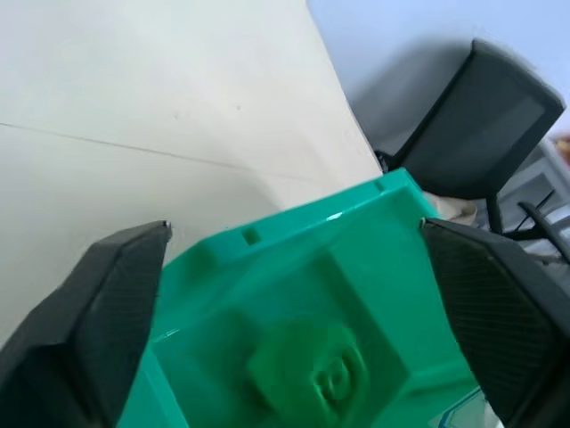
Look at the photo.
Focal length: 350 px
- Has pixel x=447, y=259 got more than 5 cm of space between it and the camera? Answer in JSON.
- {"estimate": true}
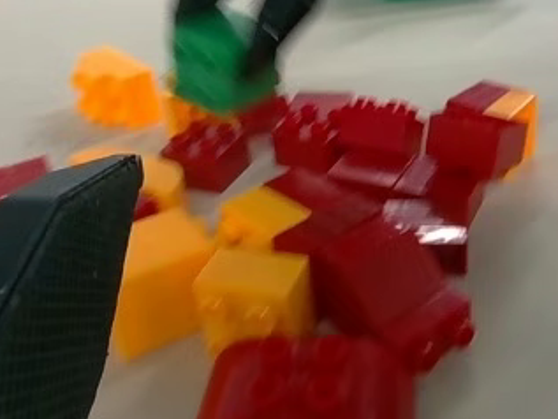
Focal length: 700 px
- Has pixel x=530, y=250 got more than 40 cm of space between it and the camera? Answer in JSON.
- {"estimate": false}
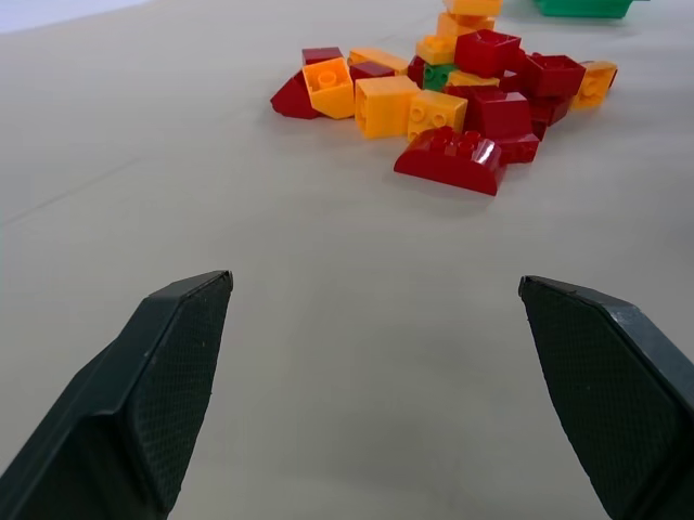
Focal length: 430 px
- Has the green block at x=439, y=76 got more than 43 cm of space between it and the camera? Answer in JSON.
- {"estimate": false}
